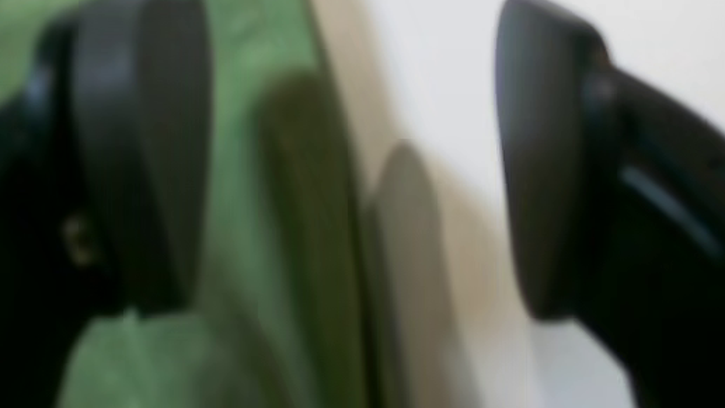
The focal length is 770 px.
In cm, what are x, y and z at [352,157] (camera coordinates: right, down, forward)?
(-0.2, -0.9, 14.2)

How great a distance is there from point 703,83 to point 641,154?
0.073 m

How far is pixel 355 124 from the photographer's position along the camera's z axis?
0.471 ft

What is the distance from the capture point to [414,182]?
0.142m

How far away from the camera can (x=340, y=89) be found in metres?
0.145

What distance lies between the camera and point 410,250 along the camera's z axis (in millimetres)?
141

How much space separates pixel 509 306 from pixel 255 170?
5.3 centimetres

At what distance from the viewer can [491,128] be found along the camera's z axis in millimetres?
143

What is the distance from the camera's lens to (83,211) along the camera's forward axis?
3.39 inches

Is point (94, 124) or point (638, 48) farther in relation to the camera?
point (638, 48)

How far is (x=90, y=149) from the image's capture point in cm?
8.1

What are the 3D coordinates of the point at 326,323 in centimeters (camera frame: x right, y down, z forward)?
(-0.6, 1.8, 12.0)

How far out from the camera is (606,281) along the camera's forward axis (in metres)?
0.089

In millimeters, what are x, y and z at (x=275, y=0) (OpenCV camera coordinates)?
(-14, -34, 123)

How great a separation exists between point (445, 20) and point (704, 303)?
8.6 centimetres

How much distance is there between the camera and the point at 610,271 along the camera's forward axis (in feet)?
0.290

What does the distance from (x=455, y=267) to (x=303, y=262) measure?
3.3 cm

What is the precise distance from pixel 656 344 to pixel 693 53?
81 mm
